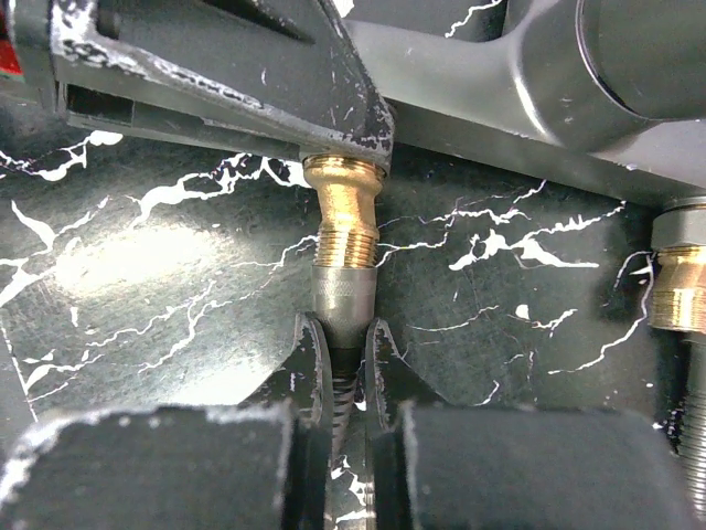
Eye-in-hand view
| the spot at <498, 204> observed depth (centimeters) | 18.3 |
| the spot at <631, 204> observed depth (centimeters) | 18.7 |
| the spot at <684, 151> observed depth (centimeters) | 15.1 |
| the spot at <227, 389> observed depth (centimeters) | 17.1 |
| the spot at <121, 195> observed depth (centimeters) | 17.3 |
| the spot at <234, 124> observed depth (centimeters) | 9.8 |
